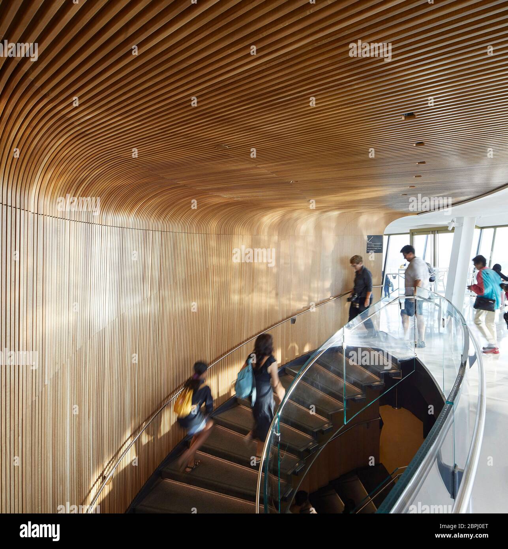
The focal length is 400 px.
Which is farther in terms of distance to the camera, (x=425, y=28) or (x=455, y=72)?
(x=455, y=72)

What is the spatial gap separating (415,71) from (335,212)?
7497 millimetres

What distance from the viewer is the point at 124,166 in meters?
4.37

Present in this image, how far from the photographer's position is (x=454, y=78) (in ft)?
8.25

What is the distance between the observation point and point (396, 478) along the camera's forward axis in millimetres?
8914

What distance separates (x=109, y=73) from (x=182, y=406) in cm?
443

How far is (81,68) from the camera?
7.47 feet

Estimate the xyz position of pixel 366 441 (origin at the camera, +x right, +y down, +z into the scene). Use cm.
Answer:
(280, 413, 995)

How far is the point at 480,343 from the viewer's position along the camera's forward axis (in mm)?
7543

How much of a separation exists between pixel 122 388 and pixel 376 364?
4.01 m

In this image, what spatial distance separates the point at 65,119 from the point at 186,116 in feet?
2.90

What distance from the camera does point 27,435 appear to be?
364 cm

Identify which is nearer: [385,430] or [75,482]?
[75,482]

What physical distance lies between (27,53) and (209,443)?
646 cm

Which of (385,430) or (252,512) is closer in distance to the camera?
(252,512)

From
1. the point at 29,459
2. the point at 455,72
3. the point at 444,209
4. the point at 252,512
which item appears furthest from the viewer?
the point at 444,209

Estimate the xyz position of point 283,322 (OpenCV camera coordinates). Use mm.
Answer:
(693, 1137, 9531)

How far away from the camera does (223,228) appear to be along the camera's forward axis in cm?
805

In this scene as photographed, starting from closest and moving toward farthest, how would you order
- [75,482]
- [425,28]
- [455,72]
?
1. [425,28]
2. [455,72]
3. [75,482]

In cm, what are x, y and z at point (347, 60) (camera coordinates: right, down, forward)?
(53, -122, 229)

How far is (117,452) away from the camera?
5629 millimetres

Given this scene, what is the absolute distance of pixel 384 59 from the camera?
2.26 m

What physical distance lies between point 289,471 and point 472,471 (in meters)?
3.42
